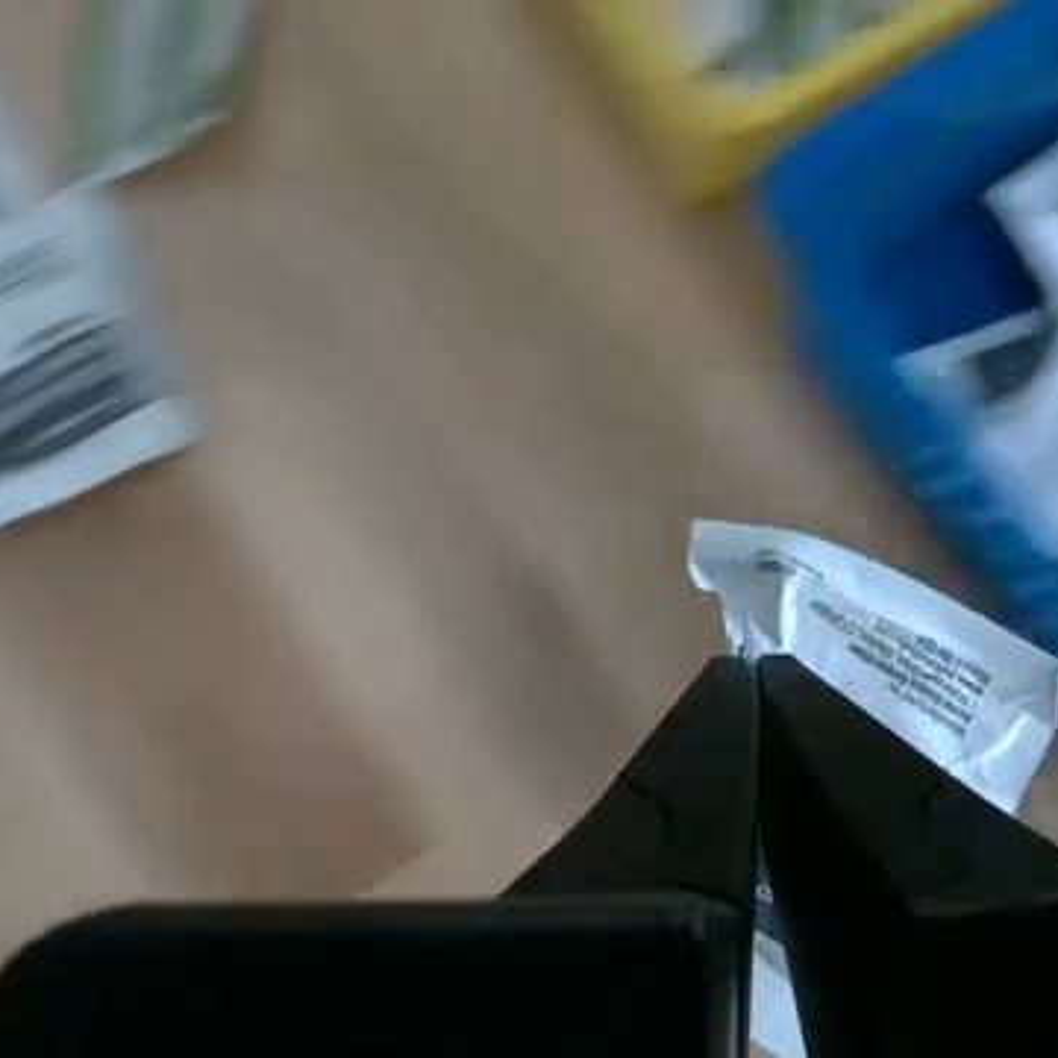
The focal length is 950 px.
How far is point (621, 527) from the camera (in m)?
0.186
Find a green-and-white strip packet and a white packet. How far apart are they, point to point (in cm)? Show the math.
Green-and-white strip packet: pixel (163, 45), depth ~ 18.7 cm
White packet: pixel (4, 321), depth ~ 17.6 cm
Offset in the image plane ~ 6.2 cm
Depth offset = 18.7 - 17.6 = 1.1 cm
Distance = sqrt(offset in the image plane**2 + depth offset**2) = sqrt(6.2**2 + 1.1**2) = 6.3 cm
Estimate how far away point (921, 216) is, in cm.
18.6
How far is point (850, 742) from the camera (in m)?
0.081
